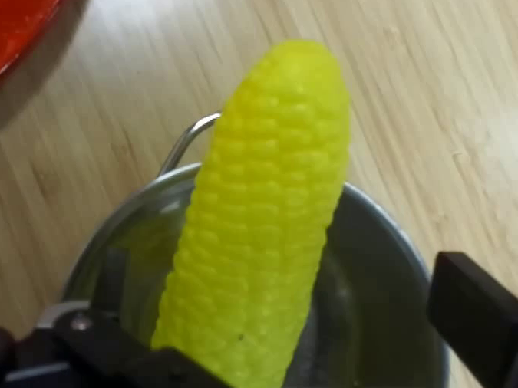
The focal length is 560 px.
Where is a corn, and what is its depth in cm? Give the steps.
Location: (270, 176)
Edge pixels: (192, 193), (325, 231)
Apparent span = sqrt((325 - 192)**2 + (231 - 193)**2) = 138 px
Physical span ~ 3.5 cm
Depth = focal length * physical span / apparent span = 560 * 3.5 / 138 = 14.2 cm
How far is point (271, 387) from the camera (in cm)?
15.3
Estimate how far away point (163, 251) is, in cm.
19.9
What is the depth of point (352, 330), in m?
0.209
